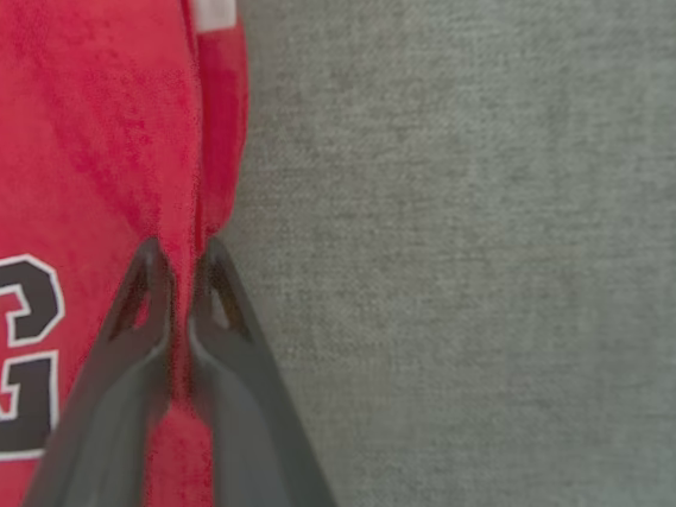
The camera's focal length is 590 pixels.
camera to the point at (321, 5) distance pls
The depth is 8.7 cm.
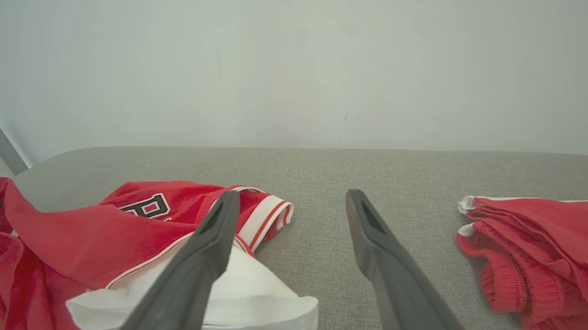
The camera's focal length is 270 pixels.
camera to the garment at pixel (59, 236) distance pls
The depth is 22.8 cm.
